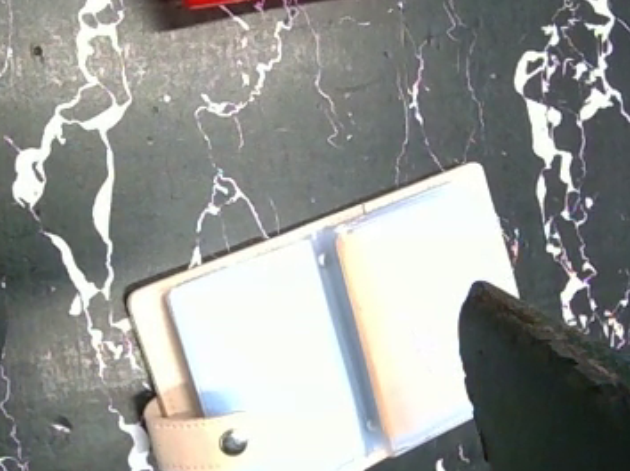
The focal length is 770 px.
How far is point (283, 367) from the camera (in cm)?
29.5
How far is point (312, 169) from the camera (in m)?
0.306
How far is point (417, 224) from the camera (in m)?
0.311
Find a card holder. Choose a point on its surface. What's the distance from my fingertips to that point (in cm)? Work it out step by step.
Where the fingertips would meet: pixel (226, 291), depth ≈ 14.9 cm
Card holder: pixel (298, 335), depth ≈ 29.7 cm
Ahead = object depth - fingertip depth = 29.7 - 14.9 = 14.8 cm
Right of the fingertips ≈ 2.5 cm
Down from the fingertips ≈ 3.4 cm
Distance = sqrt(ahead^2 + right^2 + down^2) = sqrt(14.8^2 + 2.5^2 + 3.4^2) = 15.4 cm
